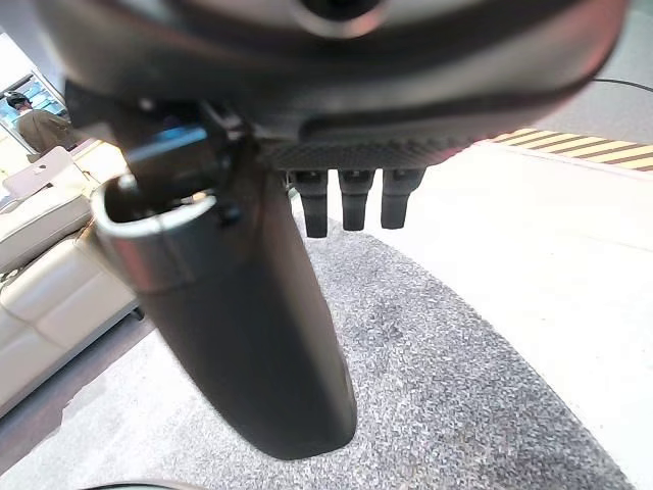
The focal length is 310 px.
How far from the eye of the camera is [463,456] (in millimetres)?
313

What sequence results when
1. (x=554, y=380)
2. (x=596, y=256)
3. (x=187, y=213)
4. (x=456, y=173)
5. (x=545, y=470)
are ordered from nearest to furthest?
(x=187, y=213)
(x=545, y=470)
(x=554, y=380)
(x=596, y=256)
(x=456, y=173)

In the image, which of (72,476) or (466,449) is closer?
(466,449)

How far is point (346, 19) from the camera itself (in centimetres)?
4.5

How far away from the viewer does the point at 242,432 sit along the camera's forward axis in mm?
80

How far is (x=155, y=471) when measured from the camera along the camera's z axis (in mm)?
485

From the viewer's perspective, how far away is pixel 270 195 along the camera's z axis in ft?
0.211

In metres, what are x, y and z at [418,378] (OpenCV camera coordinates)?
(0.122, 0.161, 0.394)

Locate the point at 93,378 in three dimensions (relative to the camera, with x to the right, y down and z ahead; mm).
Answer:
(-555, 303, 743)

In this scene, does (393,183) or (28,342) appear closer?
(393,183)

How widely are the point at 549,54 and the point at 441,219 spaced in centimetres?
58.4

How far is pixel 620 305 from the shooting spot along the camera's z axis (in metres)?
0.349

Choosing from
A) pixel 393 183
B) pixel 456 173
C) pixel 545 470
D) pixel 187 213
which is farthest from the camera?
pixel 456 173

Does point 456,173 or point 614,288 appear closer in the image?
point 614,288

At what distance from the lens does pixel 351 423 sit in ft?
0.309

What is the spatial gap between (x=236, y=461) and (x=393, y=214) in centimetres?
45.9

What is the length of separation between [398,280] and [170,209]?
0.504 meters

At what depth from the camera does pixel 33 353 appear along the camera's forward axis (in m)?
0.745

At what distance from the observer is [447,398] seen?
14.21 inches

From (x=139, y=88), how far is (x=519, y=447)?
39.5 cm

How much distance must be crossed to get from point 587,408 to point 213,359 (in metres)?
0.385

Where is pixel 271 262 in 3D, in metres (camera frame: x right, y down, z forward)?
(-0.011, 0.002, 0.064)

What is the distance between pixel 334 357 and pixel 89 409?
2.718 ft
